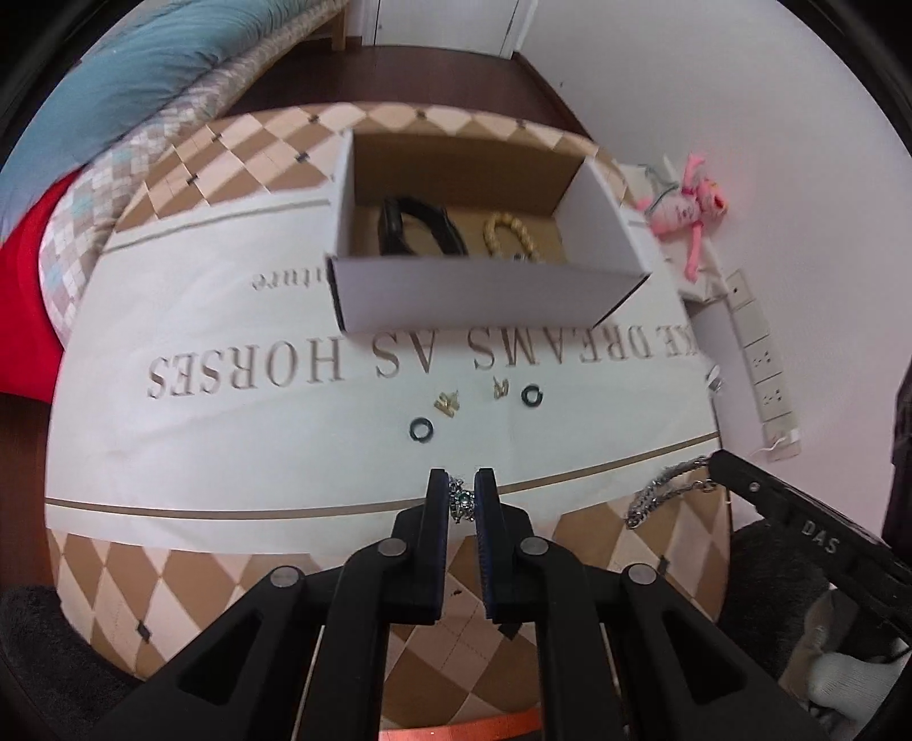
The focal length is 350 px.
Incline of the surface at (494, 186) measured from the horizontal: 87°
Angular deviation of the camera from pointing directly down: 24°
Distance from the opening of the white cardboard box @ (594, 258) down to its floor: 0.068 m
